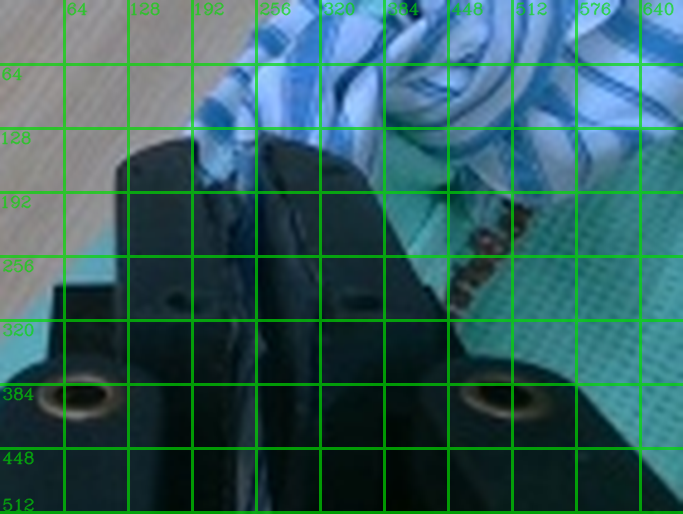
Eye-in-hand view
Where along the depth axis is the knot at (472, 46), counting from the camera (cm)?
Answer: 12.1 cm
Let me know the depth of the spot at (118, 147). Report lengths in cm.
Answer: 22.4 cm
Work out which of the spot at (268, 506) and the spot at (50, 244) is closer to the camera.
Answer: the spot at (268, 506)
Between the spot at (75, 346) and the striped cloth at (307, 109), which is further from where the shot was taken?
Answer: the striped cloth at (307, 109)
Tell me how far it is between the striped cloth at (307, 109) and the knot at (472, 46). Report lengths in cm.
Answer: 2.4 cm
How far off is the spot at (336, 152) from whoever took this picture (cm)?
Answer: 10.7 cm
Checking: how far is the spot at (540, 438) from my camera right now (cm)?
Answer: 7.1 cm
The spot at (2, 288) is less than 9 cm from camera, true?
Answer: no
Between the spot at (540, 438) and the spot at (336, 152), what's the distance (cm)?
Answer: 4.4 cm
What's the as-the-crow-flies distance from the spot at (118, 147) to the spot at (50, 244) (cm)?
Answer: 2.6 cm
